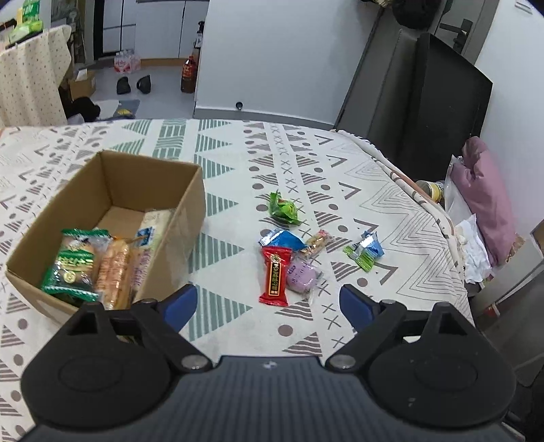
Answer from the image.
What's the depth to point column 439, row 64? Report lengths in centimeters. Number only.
41.9
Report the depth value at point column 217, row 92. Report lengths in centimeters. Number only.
131.9
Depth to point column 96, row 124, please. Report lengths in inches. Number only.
17.8
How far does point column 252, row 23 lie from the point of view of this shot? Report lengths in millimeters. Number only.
1003
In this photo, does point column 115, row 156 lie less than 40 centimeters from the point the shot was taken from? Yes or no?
yes
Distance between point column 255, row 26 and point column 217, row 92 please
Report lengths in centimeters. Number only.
45.9
